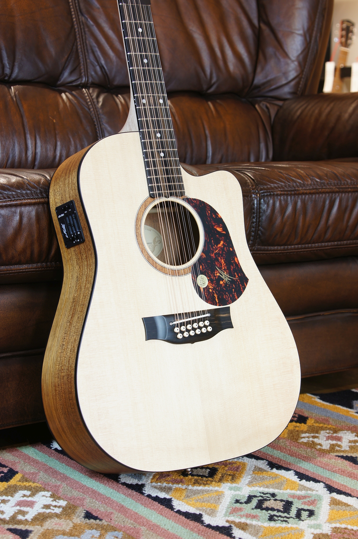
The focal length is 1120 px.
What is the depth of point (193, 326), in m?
1.665
